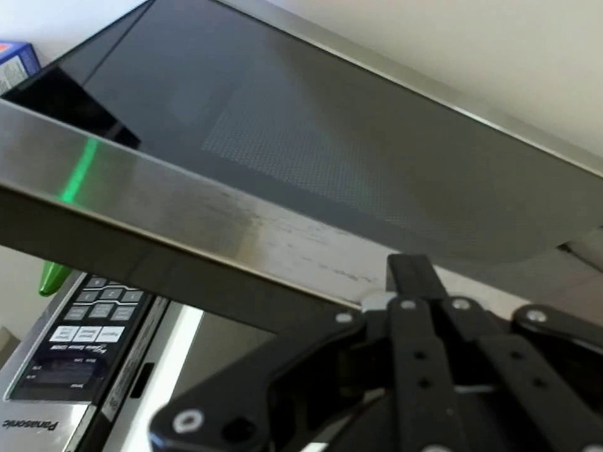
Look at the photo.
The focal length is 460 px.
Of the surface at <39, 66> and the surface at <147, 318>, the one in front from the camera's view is the surface at <147, 318>.
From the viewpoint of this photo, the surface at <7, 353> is 84 cm away.
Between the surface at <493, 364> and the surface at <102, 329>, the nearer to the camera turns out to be the surface at <493, 364>.
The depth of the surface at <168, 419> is 9 cm.
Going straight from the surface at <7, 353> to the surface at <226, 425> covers 92 cm.
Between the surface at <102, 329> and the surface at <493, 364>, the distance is 36 cm.
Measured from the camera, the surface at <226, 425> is 9 cm away.
